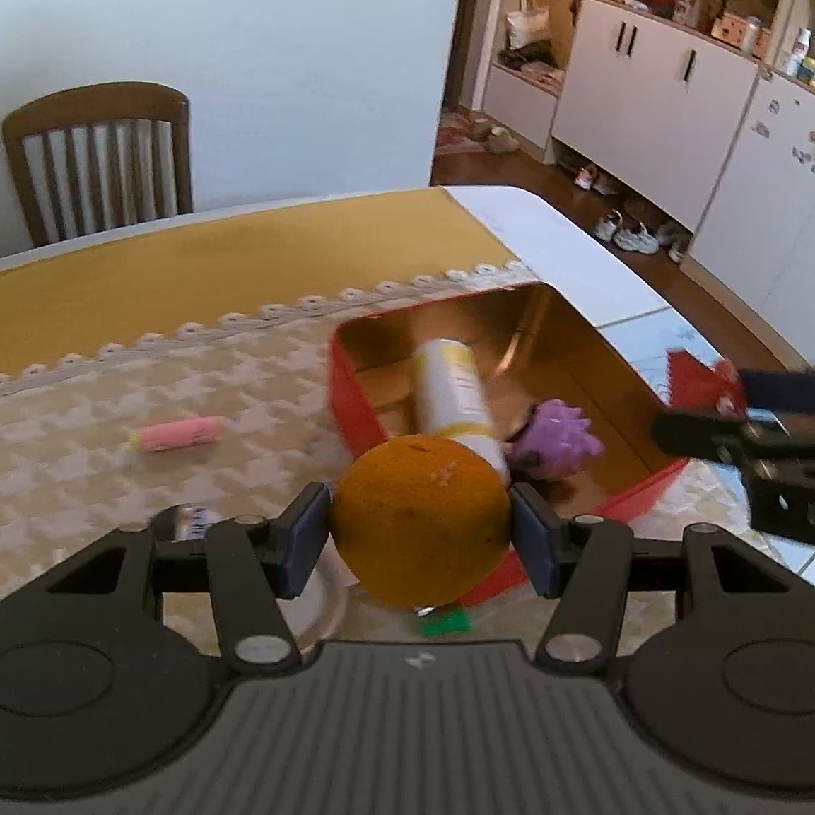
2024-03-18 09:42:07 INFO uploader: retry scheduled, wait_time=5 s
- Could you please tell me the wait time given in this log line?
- The wait time in the log line is 5 s.
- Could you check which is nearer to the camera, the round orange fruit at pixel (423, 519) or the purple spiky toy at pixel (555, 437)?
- the round orange fruit
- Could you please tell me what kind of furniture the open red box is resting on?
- A table covered with a patterned cloth.
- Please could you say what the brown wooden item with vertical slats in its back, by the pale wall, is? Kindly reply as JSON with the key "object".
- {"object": "chair"}
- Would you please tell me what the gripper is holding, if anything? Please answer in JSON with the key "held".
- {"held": "a round orange fruit"}
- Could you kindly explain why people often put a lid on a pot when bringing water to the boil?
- A lid keeps heat and steam in, so the water boils sooner and less energy is used.
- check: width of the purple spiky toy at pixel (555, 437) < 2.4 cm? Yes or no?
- no
